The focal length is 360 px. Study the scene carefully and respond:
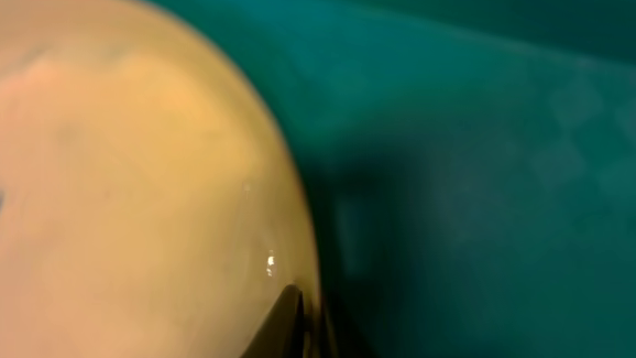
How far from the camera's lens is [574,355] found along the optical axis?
0.090m

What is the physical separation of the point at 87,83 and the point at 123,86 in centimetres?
1.4

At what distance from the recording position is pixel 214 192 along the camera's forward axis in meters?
0.107

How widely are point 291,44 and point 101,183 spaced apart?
0.075 metres

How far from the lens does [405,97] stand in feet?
0.329

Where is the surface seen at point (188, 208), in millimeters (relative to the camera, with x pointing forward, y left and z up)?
(108, 39, -9)

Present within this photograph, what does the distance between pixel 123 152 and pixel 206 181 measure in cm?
3.0

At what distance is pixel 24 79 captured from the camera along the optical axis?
0.121 metres

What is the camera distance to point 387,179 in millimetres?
100

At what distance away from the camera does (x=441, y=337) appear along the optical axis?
0.312 ft

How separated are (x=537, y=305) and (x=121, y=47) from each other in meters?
0.145

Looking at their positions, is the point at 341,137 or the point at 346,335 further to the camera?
the point at 341,137

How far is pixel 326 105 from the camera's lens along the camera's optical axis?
0.341ft

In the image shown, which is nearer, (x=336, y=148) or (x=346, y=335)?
(x=346, y=335)

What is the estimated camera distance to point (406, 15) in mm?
101

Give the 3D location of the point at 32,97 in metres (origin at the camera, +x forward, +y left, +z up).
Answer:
(0.120, 0.099, 0.028)

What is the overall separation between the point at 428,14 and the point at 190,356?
120mm

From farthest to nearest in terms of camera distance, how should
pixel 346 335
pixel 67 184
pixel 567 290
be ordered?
pixel 67 184 > pixel 567 290 > pixel 346 335

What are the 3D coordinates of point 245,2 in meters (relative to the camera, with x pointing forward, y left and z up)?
(0.109, 0.022, 0.055)

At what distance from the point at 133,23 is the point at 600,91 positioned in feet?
0.455

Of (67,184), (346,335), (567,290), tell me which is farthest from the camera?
(67,184)

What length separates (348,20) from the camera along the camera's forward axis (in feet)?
0.342
